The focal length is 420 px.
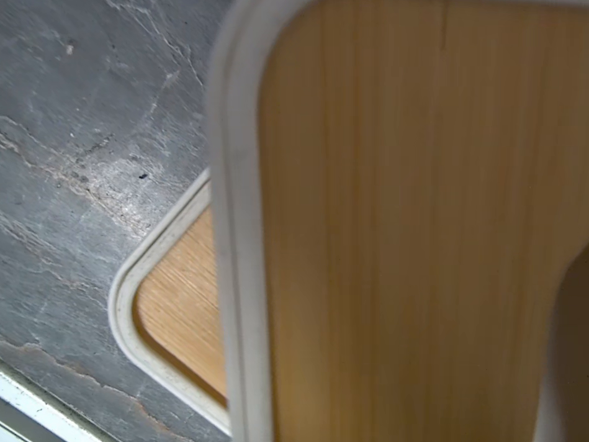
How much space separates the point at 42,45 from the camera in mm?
168

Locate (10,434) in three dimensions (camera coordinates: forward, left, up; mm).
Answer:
(191, 114, -83)

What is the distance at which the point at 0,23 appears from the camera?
0.550 feet

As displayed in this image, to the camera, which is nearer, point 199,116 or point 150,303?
point 150,303

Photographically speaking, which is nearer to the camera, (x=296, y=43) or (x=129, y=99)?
(x=296, y=43)

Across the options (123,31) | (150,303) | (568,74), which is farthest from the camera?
(123,31)

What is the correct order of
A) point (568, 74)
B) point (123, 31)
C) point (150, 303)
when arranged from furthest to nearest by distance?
1. point (123, 31)
2. point (150, 303)
3. point (568, 74)

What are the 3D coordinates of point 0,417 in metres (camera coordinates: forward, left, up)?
(0.191, 0.116, -0.076)

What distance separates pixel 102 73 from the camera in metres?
0.169

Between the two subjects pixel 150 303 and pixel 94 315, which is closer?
pixel 150 303

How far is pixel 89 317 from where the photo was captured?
0.184 m

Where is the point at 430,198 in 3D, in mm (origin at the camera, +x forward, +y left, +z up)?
(52, -18, 3)

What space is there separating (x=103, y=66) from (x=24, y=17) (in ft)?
0.085

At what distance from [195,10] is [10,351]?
14.2cm

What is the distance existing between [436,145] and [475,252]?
0.015 meters

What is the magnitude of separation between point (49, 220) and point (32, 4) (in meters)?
0.069

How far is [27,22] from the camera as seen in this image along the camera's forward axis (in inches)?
6.59

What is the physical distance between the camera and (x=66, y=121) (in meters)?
0.172

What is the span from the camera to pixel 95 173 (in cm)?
17.5

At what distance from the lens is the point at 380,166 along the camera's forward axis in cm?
5.2

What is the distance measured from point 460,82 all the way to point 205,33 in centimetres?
13.6

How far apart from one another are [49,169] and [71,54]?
3.9 centimetres

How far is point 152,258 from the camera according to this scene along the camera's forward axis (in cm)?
11.7
